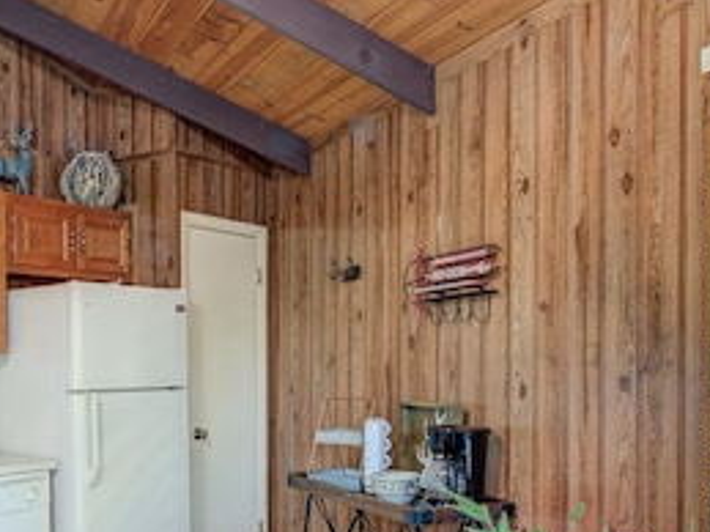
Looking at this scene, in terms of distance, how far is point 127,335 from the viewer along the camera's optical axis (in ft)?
12.4

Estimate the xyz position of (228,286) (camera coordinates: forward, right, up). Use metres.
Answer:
(4.76, -0.77, -0.13)

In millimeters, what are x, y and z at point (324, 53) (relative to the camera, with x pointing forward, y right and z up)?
(3433, -147, 848)

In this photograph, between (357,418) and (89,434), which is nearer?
(89,434)

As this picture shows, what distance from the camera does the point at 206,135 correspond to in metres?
4.81

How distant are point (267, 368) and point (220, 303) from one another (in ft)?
1.68

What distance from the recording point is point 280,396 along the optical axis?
4.81m

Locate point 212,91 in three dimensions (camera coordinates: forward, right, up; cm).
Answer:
(445, -80, 92)

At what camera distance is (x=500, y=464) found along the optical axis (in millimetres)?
3213

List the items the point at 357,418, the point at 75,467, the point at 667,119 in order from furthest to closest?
the point at 357,418, the point at 75,467, the point at 667,119

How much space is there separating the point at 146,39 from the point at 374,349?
193 centimetres

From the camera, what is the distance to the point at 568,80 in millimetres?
3126

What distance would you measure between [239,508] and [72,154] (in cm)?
225

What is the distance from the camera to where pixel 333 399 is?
4.37 meters

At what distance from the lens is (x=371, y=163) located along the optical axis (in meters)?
4.27

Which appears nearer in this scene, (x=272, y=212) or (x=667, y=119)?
(x=667, y=119)

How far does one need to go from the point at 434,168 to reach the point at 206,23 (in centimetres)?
124

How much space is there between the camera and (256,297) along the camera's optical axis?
4896 millimetres

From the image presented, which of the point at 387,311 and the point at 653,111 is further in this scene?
the point at 387,311

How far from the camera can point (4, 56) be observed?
4.17 m

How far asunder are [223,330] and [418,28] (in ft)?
6.76

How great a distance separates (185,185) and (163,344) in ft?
3.58

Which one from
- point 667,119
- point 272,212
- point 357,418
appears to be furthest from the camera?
point 272,212
